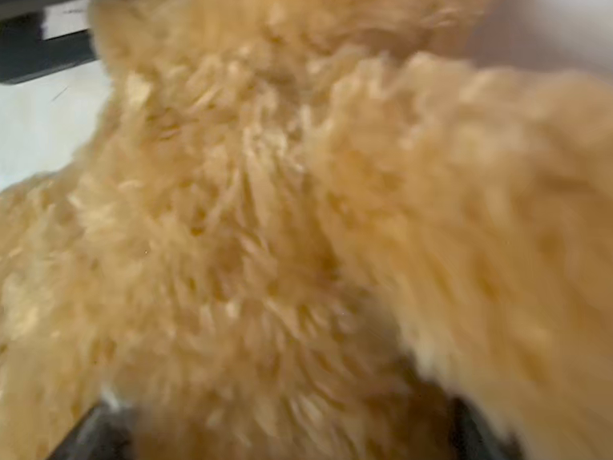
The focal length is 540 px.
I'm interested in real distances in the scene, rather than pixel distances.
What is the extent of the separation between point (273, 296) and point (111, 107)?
0.05 metres

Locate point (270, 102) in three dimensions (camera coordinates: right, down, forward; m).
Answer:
(-0.007, -0.023, 0.102)

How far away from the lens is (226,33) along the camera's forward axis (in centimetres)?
10.6

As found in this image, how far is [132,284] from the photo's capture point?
10.0cm

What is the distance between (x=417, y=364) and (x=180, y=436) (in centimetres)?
4.0

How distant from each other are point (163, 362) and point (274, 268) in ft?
0.08

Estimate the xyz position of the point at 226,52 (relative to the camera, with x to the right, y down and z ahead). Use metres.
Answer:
(-0.017, -0.034, 0.106)

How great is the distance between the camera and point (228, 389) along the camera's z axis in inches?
3.69

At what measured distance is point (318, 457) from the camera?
0.09m

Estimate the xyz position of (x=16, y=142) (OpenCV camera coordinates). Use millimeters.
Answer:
(-137, -39, 244)

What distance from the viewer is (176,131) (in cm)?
10.5

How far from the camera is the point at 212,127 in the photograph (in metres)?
0.10

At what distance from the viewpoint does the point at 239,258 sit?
9.8 cm

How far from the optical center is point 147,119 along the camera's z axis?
10.7 cm

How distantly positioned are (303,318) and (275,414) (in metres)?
0.01

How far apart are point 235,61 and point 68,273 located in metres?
0.05

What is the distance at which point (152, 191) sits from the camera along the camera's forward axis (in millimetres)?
103

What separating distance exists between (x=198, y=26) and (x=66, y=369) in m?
0.07
